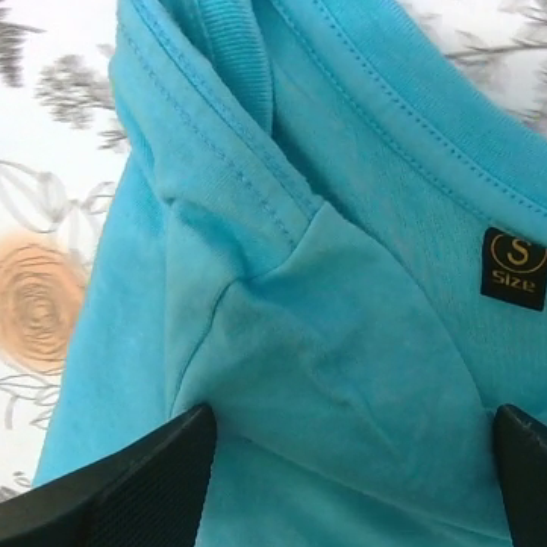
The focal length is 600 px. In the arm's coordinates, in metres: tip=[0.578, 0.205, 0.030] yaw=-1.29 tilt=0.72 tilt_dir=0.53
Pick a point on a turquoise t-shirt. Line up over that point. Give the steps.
Turquoise t-shirt: at (318, 181)
Spot straight below the gripper: (352, 416)
Gap right in the picture ≈ -0.009 m
Gap up in the picture ≈ 0.058 m
Picture right, in the arm's axes = (cos(yaw), sin(yaw)) = (cos(-1.29), sin(-1.29)) = (0.277, -0.961)
Picture up, in the arm's axes = (-sin(yaw), cos(yaw)) = (0.961, 0.277)
Move = gap right × picture right + gap up × picture up = -0.009 × (0.277, -0.961) + 0.058 × (0.961, 0.277) = (0.053, 0.025) m
Goal = tip + move = (0.578, 0.205) + (0.053, 0.025) = (0.631, 0.230) m
Distance to move = √(0.053² + 0.025²) = 0.059 m
Already lined up (within 0.02 m)? 0.059 ≥ 0.02, so no
